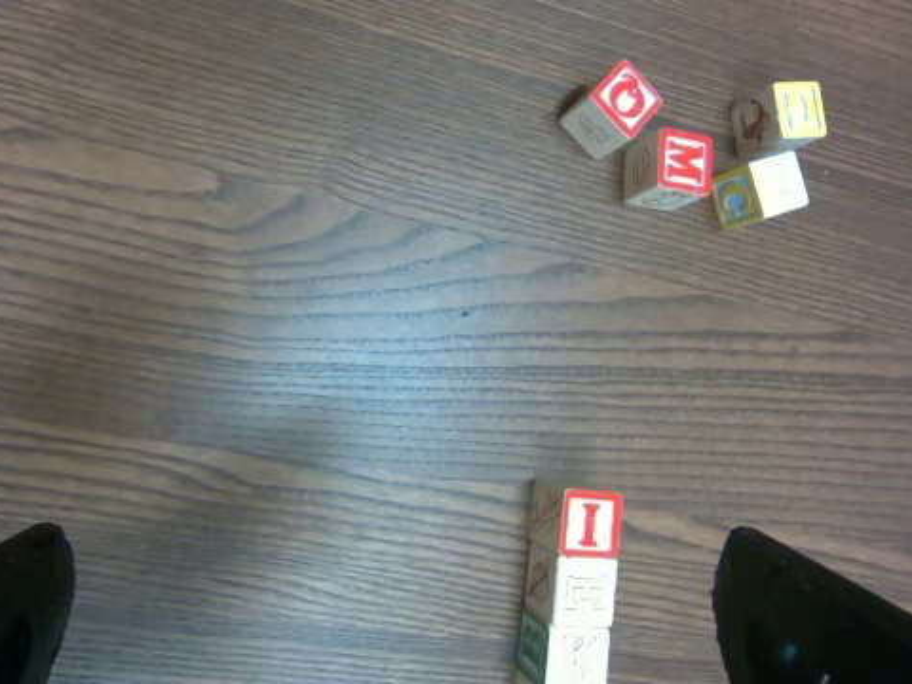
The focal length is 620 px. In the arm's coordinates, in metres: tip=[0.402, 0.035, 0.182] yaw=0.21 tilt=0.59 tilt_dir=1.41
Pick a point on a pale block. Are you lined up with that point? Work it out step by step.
Pale block: at (586, 589)
Where the gripper would land: (285, 452)
Gap right in the image ≈ 0.132 m
Gap up in the image ≈ -0.060 m
Image right, in the arm's axes = (cos(yaw), sin(yaw)) = (cos(0.21), sin(0.21)) = (0.978, 0.208)
Image up, in the arm's axes = (-sin(yaw), cos(yaw)) = (-0.208, 0.978)
Move = gap right × image right + gap up × image up = 0.132 × (0.978, 0.208) + (-0.060) × (-0.208, 0.978) = (0.142, -0.031) m
New position = tip + move = (0.402, 0.035) + (0.142, -0.031) = (0.544, 0.004) m
Distance to move = √(0.142² + (-0.031)²) = 0.145 m
Lined up (within 0.02 m)? 0.145 ≥ 0.02, so no
